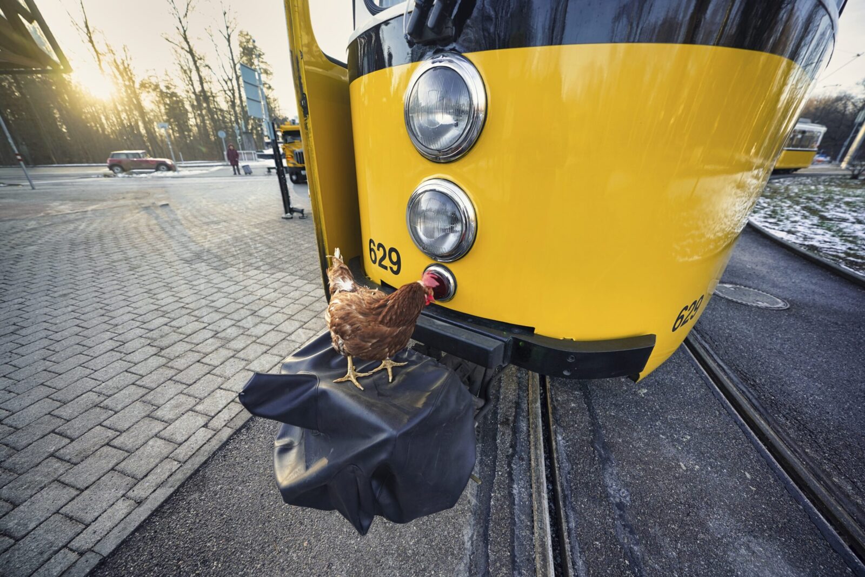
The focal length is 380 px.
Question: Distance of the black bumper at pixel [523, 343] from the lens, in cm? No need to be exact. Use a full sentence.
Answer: From where the picture was taken, the black bumper at pixel [523, 343] is about 127 centimetres away.

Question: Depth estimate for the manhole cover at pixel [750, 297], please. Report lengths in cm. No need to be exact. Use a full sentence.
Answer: The z-distance from the camera to the manhole cover at pixel [750, 297] is 308 centimetres.

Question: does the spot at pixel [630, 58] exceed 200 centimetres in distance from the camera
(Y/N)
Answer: N

